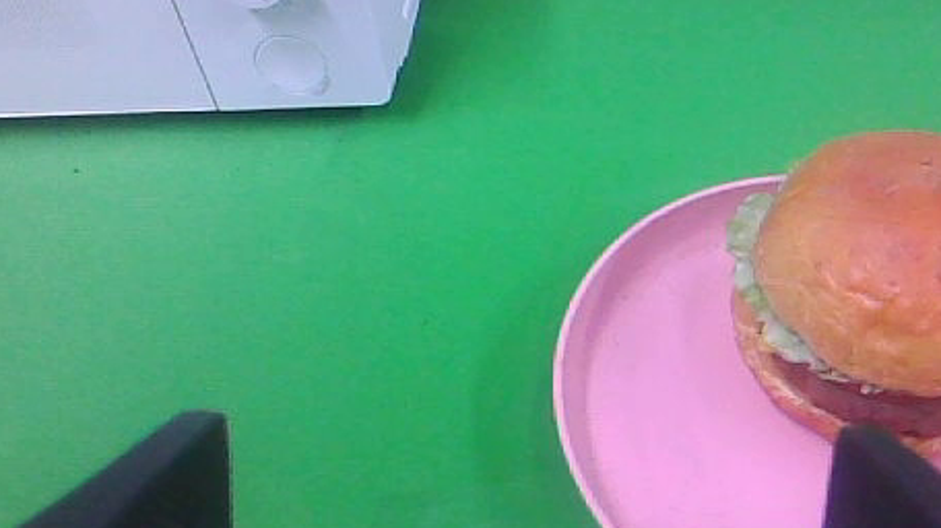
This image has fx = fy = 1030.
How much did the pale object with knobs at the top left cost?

Can't tell from the photo

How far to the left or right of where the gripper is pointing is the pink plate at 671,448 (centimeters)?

right by 5.5

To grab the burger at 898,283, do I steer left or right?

right

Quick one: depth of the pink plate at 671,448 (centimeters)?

38.7

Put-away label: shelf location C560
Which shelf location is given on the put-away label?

C560

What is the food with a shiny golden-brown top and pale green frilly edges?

It is a burger.

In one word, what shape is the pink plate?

Round

